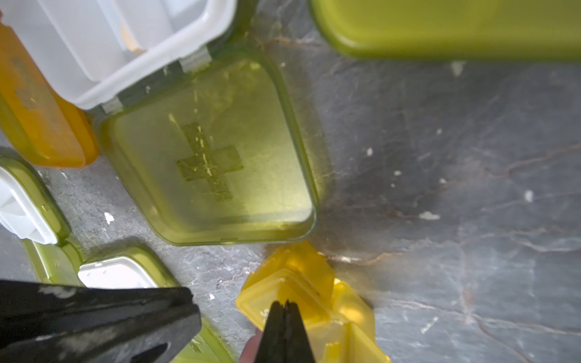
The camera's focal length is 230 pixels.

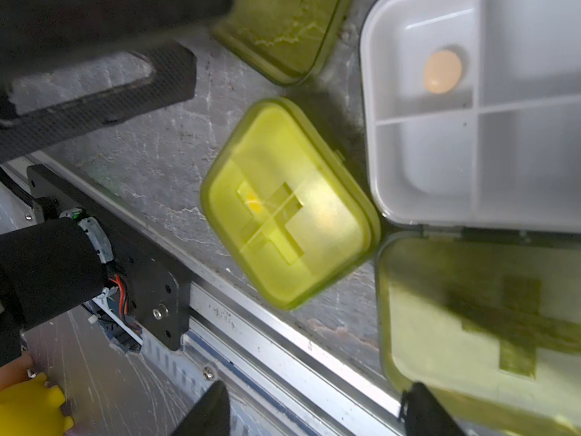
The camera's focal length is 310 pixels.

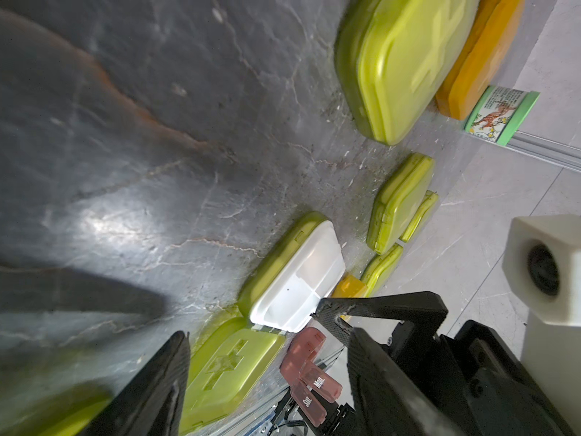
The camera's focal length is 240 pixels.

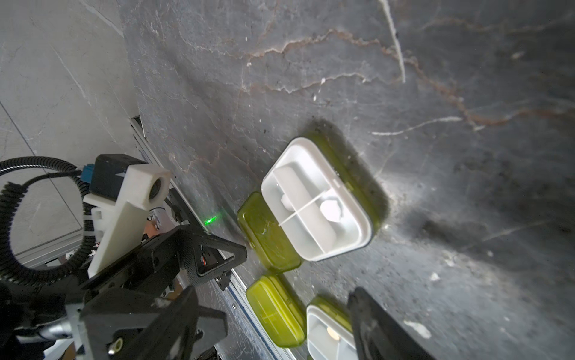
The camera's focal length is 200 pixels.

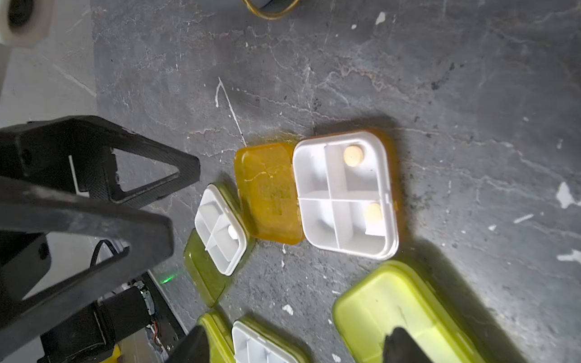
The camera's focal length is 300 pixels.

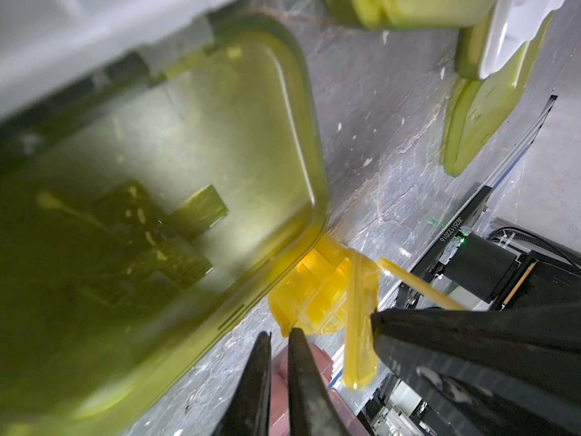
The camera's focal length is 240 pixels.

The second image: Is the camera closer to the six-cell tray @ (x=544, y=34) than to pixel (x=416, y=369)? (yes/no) yes
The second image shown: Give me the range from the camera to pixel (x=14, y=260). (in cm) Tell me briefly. Around 21.5 cm.
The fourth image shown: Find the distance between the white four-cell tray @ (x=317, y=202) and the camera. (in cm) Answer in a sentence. The white four-cell tray @ (x=317, y=202) sits about 12.2 cm away.
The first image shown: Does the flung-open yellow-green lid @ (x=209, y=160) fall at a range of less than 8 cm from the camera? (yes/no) no
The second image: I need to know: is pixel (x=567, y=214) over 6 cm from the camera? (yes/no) yes
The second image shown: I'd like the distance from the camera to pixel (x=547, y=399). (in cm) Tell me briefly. Around 10.3 cm.
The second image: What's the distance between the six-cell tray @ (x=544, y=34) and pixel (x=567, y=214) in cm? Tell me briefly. 4.8 cm
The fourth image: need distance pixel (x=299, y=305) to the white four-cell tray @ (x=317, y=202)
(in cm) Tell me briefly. Roughly 13.7 cm in a straight line.
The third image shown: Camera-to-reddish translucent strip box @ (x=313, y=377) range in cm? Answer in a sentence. It's roughly 25.8 cm from the lens.
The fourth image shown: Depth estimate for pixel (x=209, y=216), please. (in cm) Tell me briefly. 31.1 cm, roughly.
